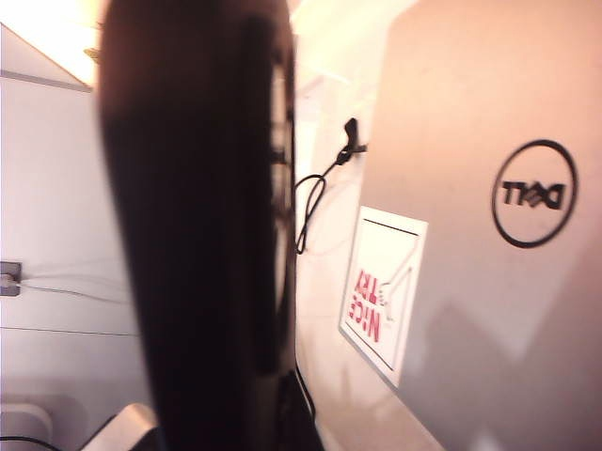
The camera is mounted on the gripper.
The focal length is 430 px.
Identify whichever of the spot at (x=408, y=376) and the spot at (x=15, y=412) lies farther from the camera. Answer in a sentence.
Of the spot at (x=408, y=376) and the spot at (x=15, y=412), the one with the larger depth is the spot at (x=15, y=412).
Find a red-lettered sticker and give the pixel.
(x=380, y=292)
For this image, determine the depth of the spot at (x=540, y=293). Answer in a sentence.
The spot at (x=540, y=293) has a depth from the camera of 14.9 cm.
